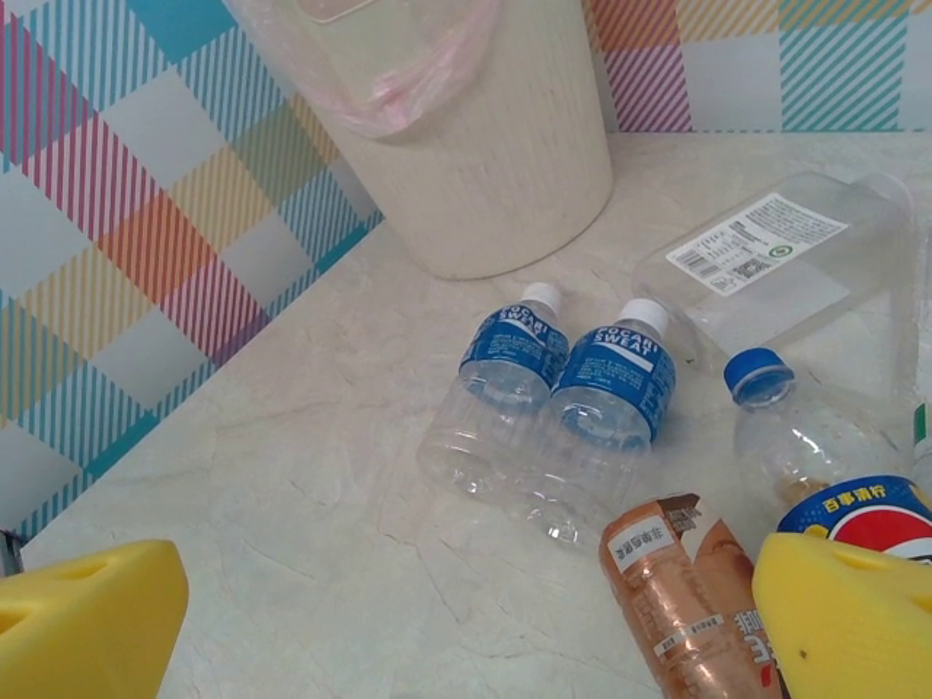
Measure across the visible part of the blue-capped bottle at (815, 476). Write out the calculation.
True size ≈ 5.8 cm
Edges: (782, 511), (870, 420)
Size in pixels = sqrt((870 - 782)^2 + (511 - 420)^2) = 127 px
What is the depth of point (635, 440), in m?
0.311
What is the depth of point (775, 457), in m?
0.284
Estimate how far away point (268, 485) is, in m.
0.456
